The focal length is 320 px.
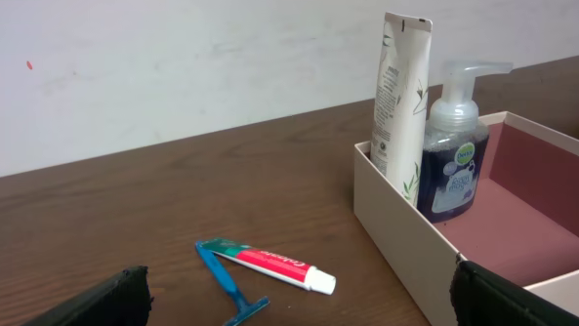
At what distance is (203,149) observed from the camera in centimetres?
55.1

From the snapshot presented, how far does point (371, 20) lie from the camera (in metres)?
0.592

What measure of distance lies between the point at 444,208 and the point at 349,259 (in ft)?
0.378

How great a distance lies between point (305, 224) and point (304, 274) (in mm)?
88

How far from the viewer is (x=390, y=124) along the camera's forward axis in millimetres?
263

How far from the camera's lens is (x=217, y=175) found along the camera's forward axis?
1.563 ft

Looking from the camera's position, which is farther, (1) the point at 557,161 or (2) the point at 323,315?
(1) the point at 557,161

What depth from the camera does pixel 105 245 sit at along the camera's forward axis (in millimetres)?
367

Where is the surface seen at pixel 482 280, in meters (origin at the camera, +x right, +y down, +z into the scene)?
(0.049, 0.030, 0.079)

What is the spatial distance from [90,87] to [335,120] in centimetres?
41.9

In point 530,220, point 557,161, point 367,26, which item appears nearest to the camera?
point 557,161

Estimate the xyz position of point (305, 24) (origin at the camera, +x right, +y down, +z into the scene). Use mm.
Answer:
(28, -244, 562)

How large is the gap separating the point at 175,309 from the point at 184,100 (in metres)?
0.382

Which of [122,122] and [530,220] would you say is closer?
[530,220]

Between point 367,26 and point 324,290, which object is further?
point 367,26

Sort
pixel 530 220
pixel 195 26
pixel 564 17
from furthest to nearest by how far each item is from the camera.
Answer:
1. pixel 564 17
2. pixel 195 26
3. pixel 530 220

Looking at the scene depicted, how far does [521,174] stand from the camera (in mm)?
346

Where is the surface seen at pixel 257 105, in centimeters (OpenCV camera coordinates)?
(-6.1, -10.9, 60.9)

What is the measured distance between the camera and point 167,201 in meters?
0.430

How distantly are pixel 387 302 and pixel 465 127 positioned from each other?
17.3 centimetres

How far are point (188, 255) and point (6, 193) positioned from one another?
1.196ft

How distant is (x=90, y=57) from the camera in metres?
0.494

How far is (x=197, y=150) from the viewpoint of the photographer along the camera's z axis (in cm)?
54.9
